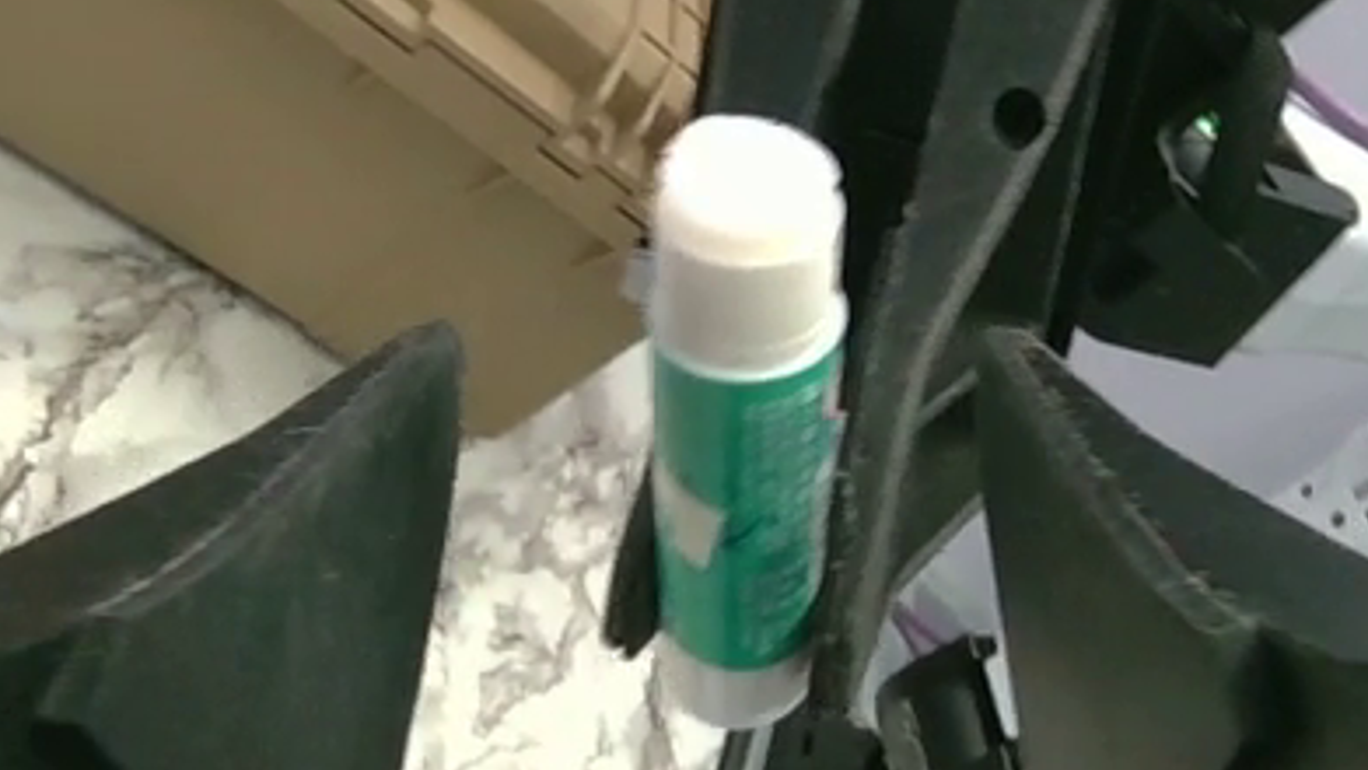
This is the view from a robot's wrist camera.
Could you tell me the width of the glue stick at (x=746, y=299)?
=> Approx. 0.8 in.
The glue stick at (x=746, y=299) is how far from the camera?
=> Approx. 5.1 in.
